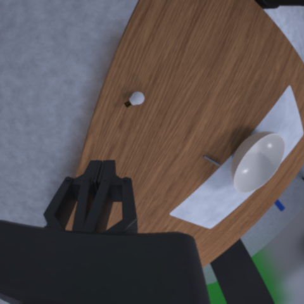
nearer to lens (the bulb at <135, 99> / pixel <238, 287>)	The bulb at <135, 99>.
the bowl at <256, 161> or pixel <258, 208> nearer camera	The bowl at <256, 161>.
pixel <258, 20> z-depth	26.5 centimeters.
depth at pixel <152, 206>	47.7 centimeters.
